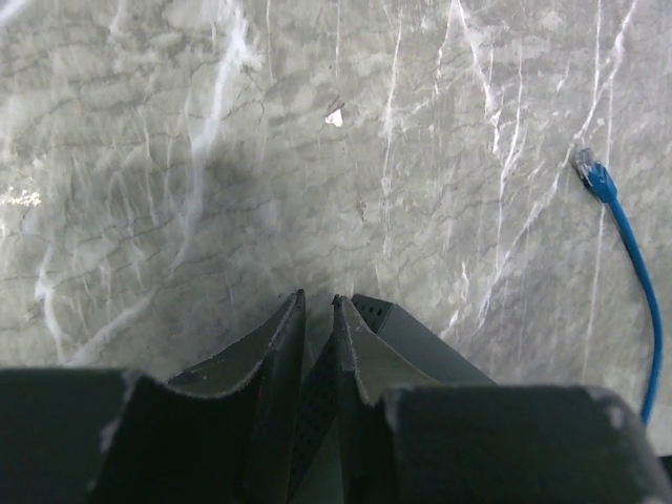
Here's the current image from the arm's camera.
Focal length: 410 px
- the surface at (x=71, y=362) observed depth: 11.7 cm
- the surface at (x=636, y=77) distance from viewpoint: 28.3 cm
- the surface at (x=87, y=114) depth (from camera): 11.5 cm
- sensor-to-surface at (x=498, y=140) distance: 20.9 cm
